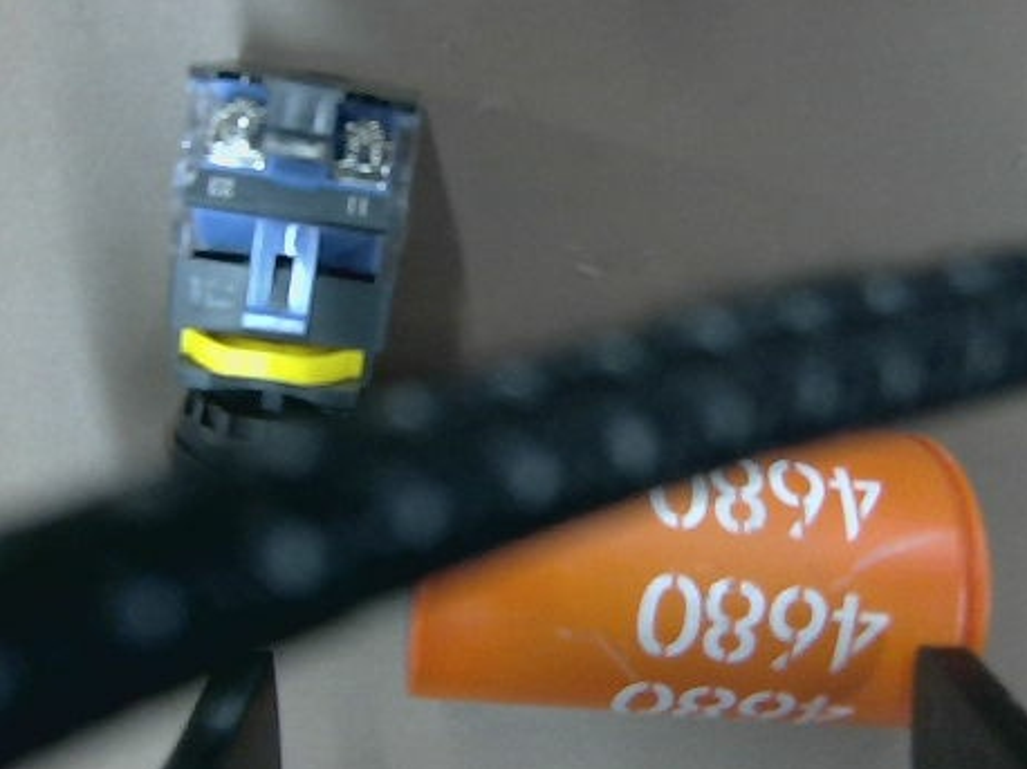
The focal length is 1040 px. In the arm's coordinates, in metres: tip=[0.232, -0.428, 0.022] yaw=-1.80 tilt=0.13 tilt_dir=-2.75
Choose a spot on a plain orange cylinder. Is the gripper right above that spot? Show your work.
Plain orange cylinder: at (776, 588)
Spot straight below the gripper: (586, 675)
Offset right in the image ≈ 0.024 m
Offset up in the image ≈ 0.021 m
Image right, in the arm's axes = (cos(yaw), sin(yaw)) = (cos(-1.80), sin(-1.80)) = (-0.227, -0.974)
Image up, in the arm's axes = (-sin(yaw), cos(yaw)) = (0.974, -0.227)
Move = offset right · image right + offset up · image up = 0.024 · (-0.227, -0.974) + 0.021 · (0.974, -0.227) = (0.015, -0.028) m
Goal = tip + move = (0.232, -0.428) + (0.015, -0.028) = (0.247, -0.456) m
Distance to move = √(0.015² + (-0.028)²) = 0.032 m
Lined up (within 0.02 m)? 0.032 ≥ 0.02, so no
